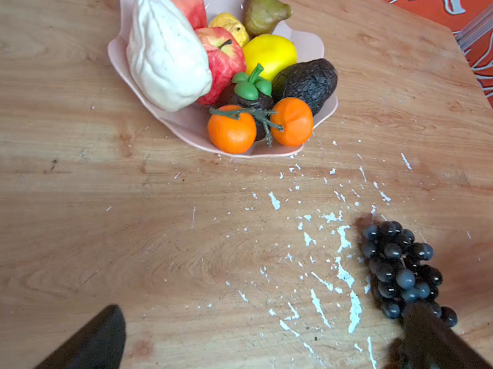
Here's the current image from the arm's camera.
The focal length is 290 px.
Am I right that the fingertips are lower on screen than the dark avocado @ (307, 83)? yes
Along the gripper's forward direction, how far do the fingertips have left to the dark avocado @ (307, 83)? roughly 9.0 in
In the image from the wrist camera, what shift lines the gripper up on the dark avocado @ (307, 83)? 1.9 in right, 0.8 in up
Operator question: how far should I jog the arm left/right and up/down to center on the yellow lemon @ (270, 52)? 0.4 in right, 1.6 in up
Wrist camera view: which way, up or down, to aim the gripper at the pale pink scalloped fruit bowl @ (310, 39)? up
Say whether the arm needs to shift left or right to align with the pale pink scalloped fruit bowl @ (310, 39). right
